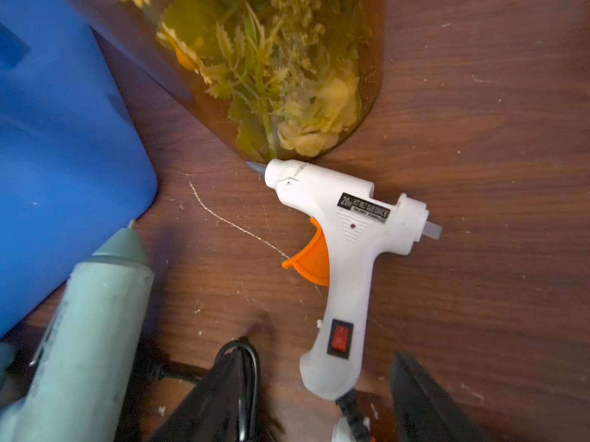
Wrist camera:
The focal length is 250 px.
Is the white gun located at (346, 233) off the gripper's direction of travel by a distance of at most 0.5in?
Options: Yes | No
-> No
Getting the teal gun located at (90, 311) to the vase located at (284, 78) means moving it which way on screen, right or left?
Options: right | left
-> right
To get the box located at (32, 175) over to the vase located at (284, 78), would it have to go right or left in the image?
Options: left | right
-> right
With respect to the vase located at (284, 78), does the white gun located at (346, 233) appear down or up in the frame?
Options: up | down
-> down
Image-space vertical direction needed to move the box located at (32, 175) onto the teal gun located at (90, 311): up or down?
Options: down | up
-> down
